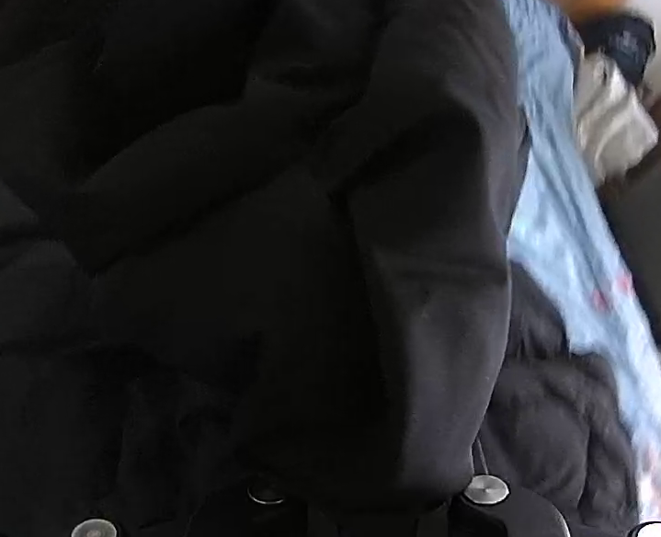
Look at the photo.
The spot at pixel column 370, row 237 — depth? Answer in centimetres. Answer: About 7.2 cm
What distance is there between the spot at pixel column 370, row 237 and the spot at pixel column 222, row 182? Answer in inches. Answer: About 0.9 in
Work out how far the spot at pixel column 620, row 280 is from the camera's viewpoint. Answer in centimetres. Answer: About 93.2 cm
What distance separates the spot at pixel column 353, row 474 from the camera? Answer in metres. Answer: About 0.075 m
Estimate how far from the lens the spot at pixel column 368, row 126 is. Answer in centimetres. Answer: About 7.3 cm
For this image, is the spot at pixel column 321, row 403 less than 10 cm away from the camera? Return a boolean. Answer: True
